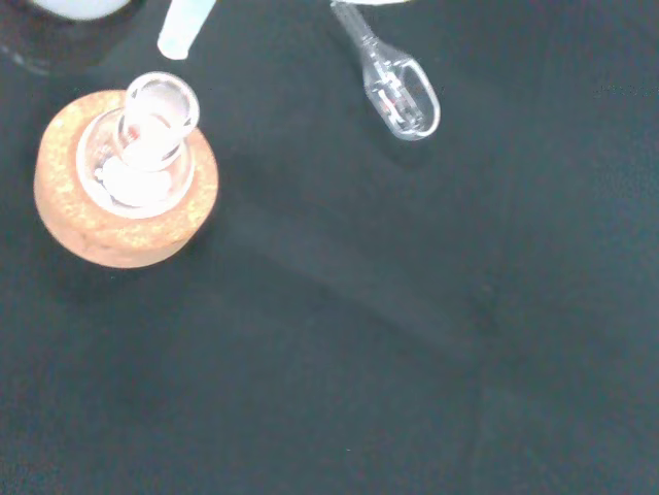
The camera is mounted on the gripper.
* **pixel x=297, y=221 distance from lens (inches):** 14.0
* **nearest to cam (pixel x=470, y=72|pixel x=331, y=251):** pixel x=331, y=251
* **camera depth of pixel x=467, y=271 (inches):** 16.1
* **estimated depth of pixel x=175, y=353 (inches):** 11.8
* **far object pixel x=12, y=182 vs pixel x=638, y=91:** pixel x=638, y=91
